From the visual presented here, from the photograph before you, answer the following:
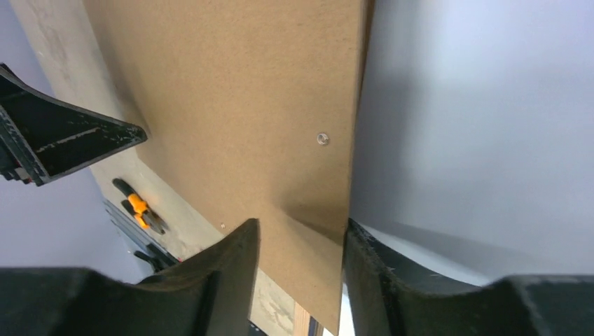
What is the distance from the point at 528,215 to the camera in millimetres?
106

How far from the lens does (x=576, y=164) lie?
9.1 centimetres

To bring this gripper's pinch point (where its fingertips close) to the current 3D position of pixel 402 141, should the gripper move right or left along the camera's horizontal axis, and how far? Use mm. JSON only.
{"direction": "right", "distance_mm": 43}

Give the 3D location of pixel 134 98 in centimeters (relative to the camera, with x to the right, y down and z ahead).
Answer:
(-15.5, -6.8, 27.8)

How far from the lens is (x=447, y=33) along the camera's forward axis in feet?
0.323

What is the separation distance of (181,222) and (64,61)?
273 millimetres

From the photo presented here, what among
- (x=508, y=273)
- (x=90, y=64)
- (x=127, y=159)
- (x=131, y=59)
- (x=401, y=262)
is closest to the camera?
(x=401, y=262)

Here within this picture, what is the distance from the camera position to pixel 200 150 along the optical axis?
217mm

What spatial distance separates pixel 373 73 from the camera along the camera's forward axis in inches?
4.78

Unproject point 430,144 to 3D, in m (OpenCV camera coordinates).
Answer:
(0.050, -0.011, 0.119)

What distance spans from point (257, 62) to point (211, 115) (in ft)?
0.208

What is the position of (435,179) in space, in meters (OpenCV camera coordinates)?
(0.054, 0.003, 0.124)

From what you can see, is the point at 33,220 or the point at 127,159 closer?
the point at 127,159

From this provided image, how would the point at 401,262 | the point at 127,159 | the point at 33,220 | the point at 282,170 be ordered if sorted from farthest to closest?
the point at 33,220, the point at 127,159, the point at 282,170, the point at 401,262

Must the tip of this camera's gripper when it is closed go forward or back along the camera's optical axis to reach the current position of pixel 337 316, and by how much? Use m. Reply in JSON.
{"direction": "forward", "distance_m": 0.023}

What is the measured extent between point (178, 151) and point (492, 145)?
0.226 m

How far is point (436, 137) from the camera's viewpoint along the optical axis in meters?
0.116

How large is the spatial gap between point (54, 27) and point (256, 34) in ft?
1.270

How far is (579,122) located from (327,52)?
79mm

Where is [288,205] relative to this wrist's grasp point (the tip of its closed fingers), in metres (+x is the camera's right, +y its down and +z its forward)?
(-0.006, -0.008, 0.014)

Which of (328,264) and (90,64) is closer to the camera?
(328,264)

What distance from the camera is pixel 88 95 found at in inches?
15.40

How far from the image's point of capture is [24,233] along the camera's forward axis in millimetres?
560

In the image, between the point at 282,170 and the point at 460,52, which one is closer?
the point at 460,52

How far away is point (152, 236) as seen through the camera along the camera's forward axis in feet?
1.632

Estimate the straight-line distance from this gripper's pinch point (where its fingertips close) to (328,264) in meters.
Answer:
0.028

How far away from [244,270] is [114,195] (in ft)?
1.799
